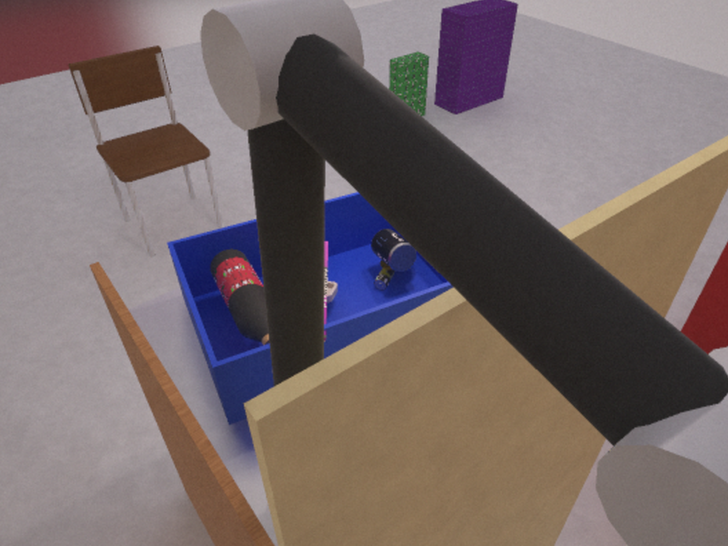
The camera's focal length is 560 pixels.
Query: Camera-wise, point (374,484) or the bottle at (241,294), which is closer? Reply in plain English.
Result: Going with point (374,484).
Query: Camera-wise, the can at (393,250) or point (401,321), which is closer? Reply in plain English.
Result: Going with point (401,321).
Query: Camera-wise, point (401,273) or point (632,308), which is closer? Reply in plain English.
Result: Going with point (632,308).
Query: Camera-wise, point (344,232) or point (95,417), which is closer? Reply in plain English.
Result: Going with point (344,232).
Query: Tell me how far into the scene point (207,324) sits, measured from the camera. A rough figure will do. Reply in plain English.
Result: About 1.3 m.
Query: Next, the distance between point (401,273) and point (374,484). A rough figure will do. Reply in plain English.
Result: ~0.8 m
